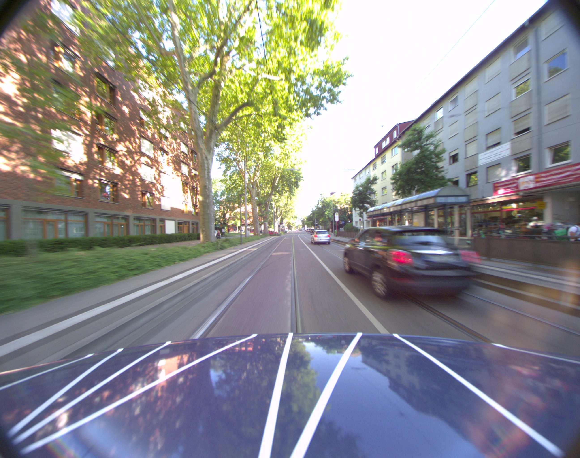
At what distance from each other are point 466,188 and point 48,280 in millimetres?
26656

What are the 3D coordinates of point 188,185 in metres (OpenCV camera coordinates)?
(-16.36, -7.32, 32.62)

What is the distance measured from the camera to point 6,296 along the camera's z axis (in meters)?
3.41

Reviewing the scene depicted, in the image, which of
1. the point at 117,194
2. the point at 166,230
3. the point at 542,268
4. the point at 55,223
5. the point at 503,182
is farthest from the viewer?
the point at 166,230

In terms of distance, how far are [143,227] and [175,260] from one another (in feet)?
62.2

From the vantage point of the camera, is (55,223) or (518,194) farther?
(55,223)

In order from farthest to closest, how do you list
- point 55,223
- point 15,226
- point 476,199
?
point 476,199, point 55,223, point 15,226

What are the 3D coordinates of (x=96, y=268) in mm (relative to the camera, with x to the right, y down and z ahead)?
(-5059, 977, 5290)

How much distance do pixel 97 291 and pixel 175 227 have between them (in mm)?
26839

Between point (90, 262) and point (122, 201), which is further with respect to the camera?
point (122, 201)

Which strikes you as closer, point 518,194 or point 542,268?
point 542,268

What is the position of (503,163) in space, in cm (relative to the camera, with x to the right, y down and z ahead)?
(1635, -522, 1569)

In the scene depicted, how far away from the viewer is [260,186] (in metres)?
50.1

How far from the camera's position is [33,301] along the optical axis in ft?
12.2

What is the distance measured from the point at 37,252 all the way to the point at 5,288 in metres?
12.3

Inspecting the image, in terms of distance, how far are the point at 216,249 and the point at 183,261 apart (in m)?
4.18

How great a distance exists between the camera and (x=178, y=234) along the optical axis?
1048 inches

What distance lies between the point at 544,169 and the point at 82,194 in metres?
32.9

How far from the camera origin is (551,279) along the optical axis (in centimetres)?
527

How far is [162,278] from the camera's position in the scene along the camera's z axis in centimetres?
604

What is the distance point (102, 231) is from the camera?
18.1 meters

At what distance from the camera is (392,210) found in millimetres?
11963

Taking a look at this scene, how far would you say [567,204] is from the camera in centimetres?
1294
